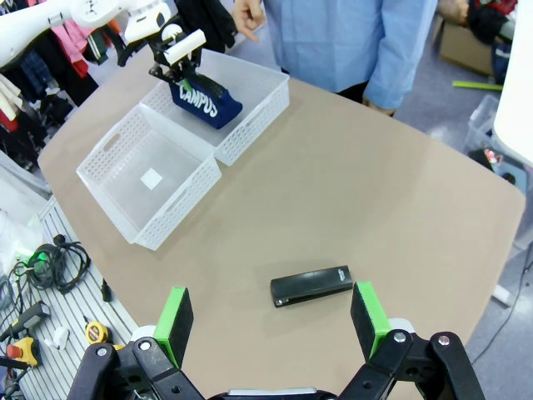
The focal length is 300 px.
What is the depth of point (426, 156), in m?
0.49
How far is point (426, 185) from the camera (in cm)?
46.6
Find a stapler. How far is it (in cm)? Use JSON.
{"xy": [311, 286], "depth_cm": 40.2}
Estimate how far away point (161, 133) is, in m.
0.66
